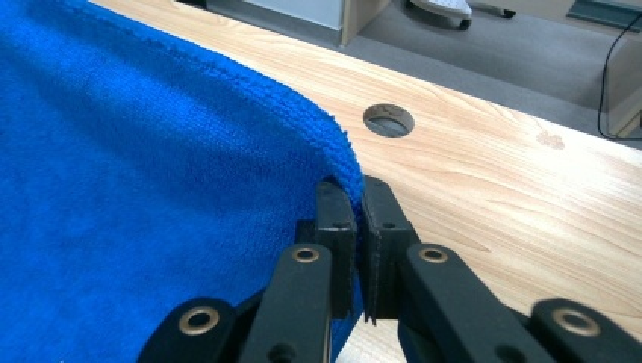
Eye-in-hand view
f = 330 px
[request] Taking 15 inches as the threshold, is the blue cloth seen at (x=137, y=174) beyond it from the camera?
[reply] no
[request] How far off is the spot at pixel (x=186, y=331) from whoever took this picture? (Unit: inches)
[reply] It's roughly 2.1 inches from the lens.
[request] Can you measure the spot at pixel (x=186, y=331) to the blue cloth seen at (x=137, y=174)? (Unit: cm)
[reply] About 13.4 centimeters apart.
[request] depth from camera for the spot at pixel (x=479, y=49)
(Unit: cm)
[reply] Somewhere near 154.9 centimeters.
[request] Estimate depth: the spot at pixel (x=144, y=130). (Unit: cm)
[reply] 15.4 centimeters.
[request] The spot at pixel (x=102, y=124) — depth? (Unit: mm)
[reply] Around 167 millimeters.
